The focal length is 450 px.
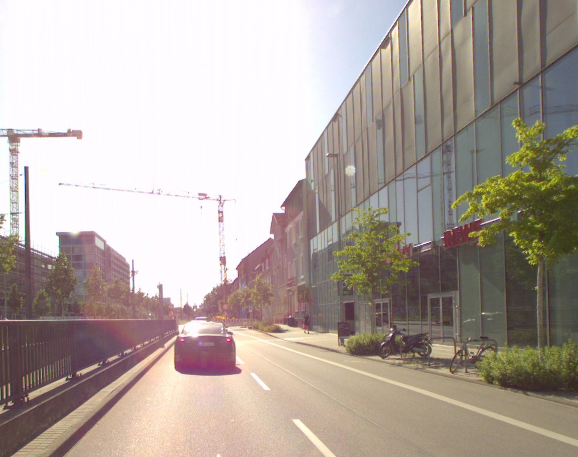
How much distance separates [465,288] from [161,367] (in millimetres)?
13797

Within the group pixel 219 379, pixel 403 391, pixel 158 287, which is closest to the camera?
pixel 403 391

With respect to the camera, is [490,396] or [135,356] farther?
[135,356]

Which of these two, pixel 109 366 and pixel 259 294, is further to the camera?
pixel 259 294

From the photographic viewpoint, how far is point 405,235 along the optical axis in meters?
21.5

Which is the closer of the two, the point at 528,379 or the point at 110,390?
the point at 110,390

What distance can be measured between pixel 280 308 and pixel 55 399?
5901cm

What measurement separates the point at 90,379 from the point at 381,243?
16.0 metres

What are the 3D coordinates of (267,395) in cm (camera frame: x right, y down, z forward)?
(-43, 321, 864)

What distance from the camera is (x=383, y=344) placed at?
17862 millimetres

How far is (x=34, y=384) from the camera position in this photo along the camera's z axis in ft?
16.6

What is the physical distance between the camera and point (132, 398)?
25.9 feet

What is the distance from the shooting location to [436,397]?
29.8ft

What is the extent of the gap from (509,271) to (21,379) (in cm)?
1769

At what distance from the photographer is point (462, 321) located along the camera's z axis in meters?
21.2

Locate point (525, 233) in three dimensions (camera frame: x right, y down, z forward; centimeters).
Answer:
(510, 23, 1163)

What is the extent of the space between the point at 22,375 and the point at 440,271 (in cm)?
2078

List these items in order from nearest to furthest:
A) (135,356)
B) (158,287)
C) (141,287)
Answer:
(135,356) → (158,287) → (141,287)

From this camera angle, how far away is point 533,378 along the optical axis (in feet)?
33.3

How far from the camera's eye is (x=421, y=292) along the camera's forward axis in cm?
2477

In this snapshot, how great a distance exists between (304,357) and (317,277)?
86.5ft

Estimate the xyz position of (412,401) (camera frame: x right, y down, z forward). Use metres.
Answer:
(2.24, 3.16, 8.64)

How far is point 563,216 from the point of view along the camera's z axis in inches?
409
